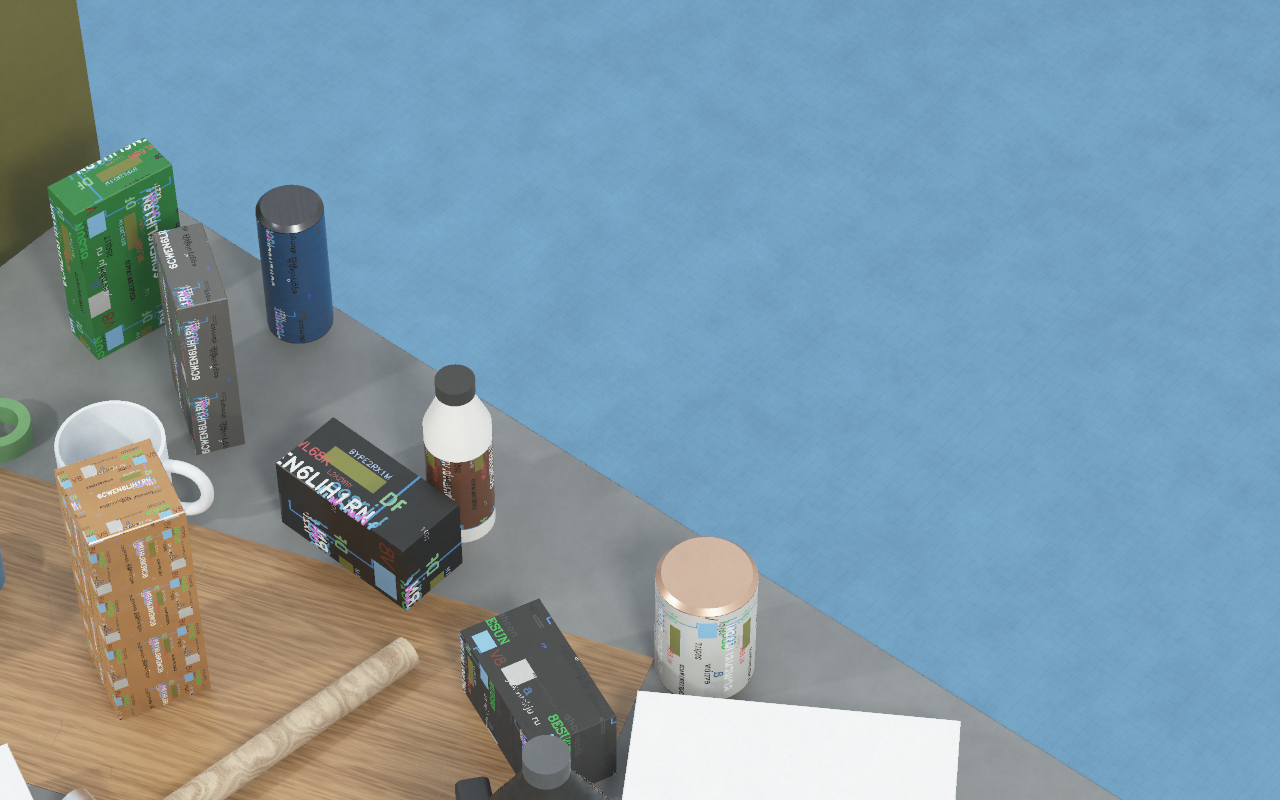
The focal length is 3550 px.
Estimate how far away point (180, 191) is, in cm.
408.9
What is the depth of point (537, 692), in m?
2.513
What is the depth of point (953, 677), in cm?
362.9
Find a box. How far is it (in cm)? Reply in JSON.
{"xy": [134, 577], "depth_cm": 247.7}
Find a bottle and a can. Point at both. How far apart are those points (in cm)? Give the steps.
Bottle: pixel (461, 449), depth ≈ 261.6 cm
Can: pixel (705, 617), depth ≈ 251.7 cm
Gap in the image plane ≈ 21.4 cm
Depth gap = 261.6 - 251.7 = 9.9 cm
Total distance = √(gap in the image plane² + depth gap²) = √(21.4² + 9.9²) = 23.6 cm
